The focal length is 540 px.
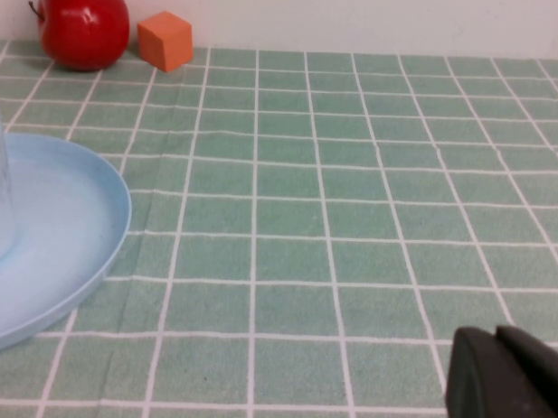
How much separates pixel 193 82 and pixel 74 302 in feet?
0.963

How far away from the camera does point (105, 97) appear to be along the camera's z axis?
0.491 meters

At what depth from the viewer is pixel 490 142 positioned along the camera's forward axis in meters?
0.481

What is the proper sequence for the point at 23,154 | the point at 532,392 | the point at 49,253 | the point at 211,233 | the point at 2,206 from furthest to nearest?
the point at 23,154
the point at 211,233
the point at 49,253
the point at 2,206
the point at 532,392

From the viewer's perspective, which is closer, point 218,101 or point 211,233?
point 211,233

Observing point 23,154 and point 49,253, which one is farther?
point 23,154

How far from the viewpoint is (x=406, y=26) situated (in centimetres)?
58.8

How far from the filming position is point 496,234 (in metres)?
0.385

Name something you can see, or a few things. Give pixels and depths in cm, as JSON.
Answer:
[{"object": "plate", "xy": [68, 227], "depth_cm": 35.0}]

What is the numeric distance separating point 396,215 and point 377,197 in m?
0.022

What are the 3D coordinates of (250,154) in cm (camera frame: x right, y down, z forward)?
(-2.3, -4.3, 43.5)

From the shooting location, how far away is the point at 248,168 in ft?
1.378

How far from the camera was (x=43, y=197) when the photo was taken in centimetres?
37.0

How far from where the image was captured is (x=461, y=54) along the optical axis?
0.613 meters

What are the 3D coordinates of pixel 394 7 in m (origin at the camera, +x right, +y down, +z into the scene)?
(0.119, -0.208, 0.573)

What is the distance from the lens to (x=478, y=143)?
476 millimetres

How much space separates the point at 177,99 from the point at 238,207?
0.542 feet

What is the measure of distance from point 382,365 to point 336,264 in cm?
7.4
